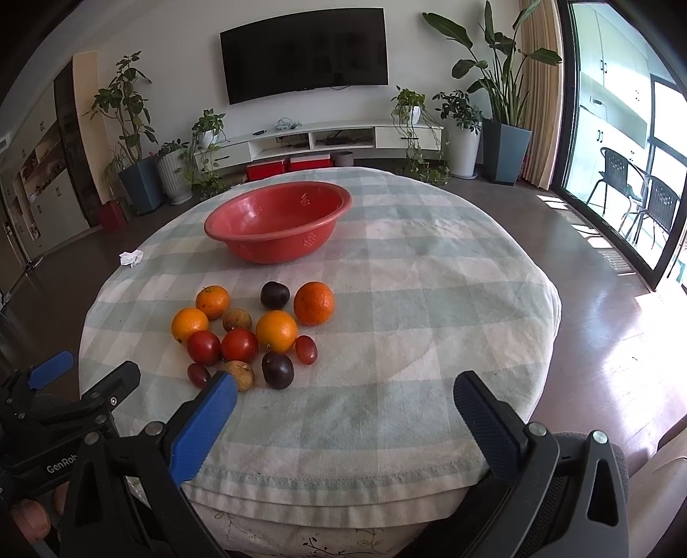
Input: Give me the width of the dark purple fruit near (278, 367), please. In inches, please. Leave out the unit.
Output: 0.9
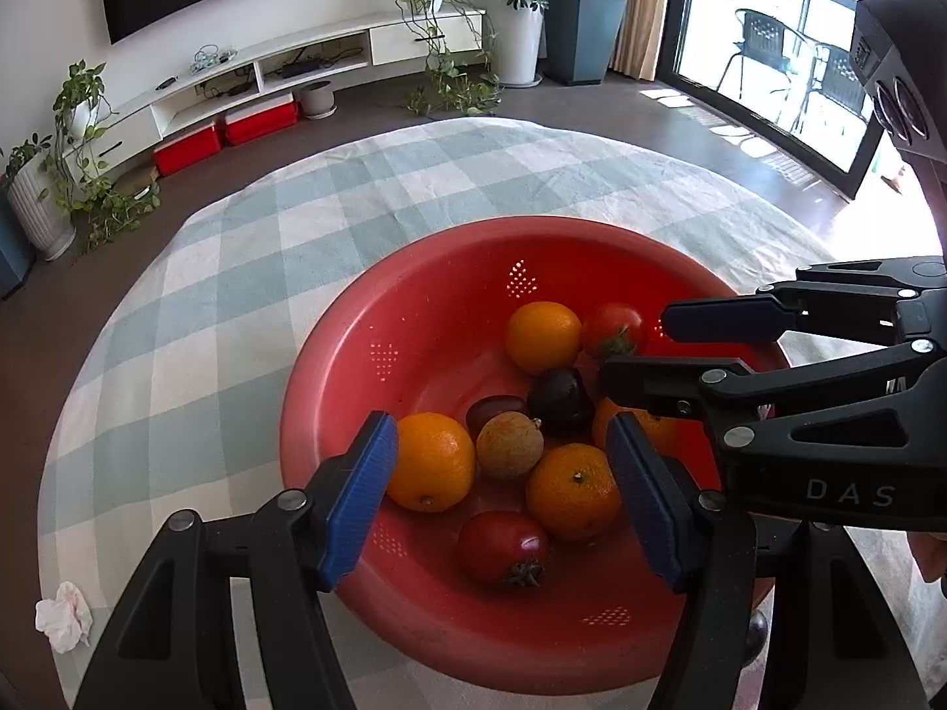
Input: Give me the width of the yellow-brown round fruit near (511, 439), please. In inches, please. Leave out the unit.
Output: 1.0
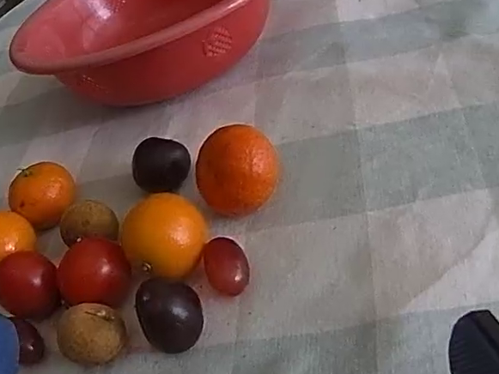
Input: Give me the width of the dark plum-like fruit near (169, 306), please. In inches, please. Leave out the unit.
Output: 1.0
